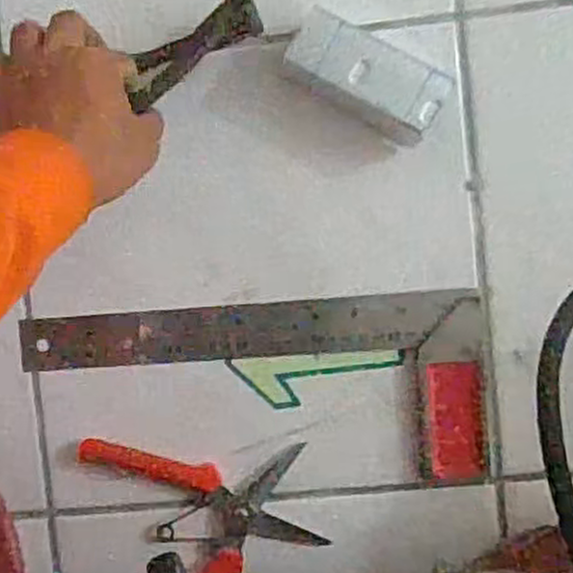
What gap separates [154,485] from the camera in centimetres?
50.3

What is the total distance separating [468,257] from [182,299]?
18.6cm

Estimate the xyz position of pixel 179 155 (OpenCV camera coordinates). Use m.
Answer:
(-0.070, -0.085, 0.490)

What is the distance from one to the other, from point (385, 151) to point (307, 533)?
0.25m

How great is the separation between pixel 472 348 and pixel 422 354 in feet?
0.11

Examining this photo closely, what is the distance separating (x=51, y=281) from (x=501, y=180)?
0.986 feet

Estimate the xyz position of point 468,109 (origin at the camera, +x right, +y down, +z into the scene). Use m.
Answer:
(0.114, -0.113, 0.507)

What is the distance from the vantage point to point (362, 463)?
1.651 ft

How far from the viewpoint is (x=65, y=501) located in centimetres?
49.7

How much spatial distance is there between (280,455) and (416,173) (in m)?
0.20

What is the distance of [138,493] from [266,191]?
0.721 ft

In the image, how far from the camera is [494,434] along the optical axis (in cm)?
51.3

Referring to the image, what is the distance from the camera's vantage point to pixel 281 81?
48.5 cm

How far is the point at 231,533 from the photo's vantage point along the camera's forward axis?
49.7cm

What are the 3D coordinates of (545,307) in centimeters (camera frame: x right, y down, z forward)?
(16.3, 1.4, 51.0)

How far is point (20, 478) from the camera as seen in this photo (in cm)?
48.9

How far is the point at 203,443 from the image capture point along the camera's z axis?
1.655ft

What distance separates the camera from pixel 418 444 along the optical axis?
50.4 centimetres
